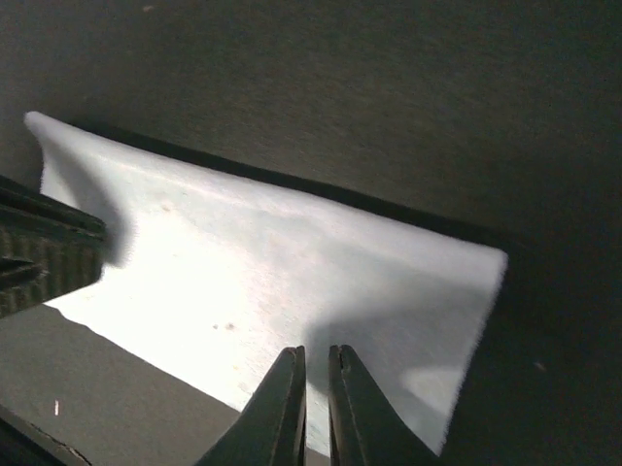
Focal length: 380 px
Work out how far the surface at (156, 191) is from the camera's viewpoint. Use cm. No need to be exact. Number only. 11
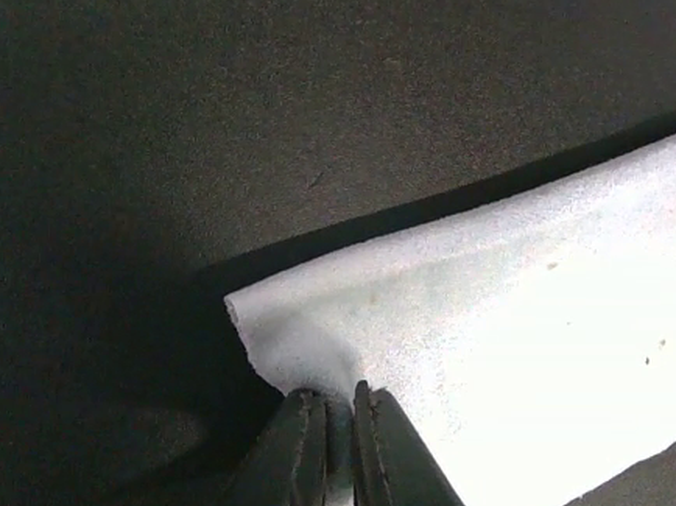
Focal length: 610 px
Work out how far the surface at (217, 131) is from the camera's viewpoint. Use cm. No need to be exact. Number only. 8
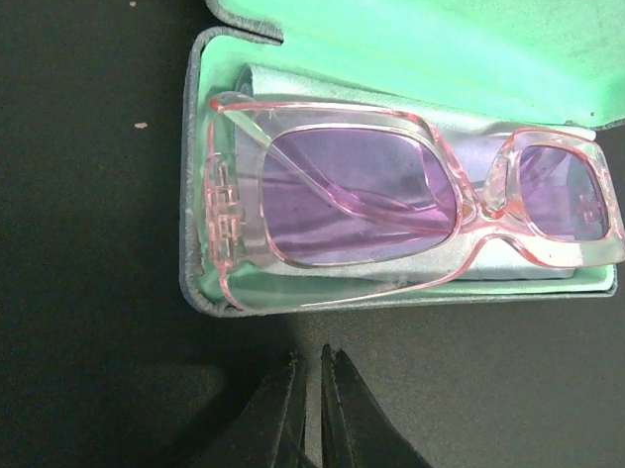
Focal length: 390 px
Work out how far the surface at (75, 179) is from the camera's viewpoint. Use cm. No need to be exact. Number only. 9
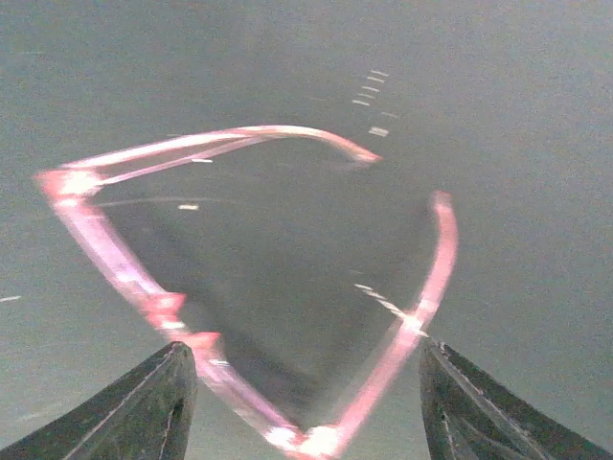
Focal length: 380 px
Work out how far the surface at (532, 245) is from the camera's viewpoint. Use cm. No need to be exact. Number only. 22
